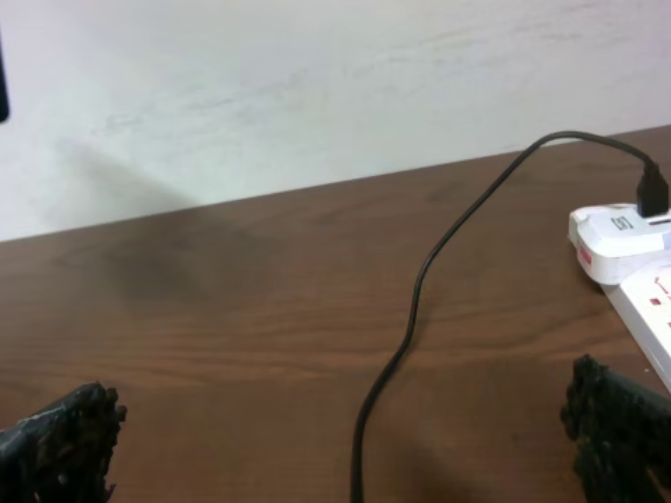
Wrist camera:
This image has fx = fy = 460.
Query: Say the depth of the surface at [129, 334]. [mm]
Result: roughly 434 mm
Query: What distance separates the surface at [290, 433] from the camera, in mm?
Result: roughly 293 mm
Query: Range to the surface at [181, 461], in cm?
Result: roughly 29.5 cm
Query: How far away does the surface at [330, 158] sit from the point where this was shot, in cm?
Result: roughly 60.7 cm
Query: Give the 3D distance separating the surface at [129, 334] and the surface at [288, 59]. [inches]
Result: roughly 14.2 in
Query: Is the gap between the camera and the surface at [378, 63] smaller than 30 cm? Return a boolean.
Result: false
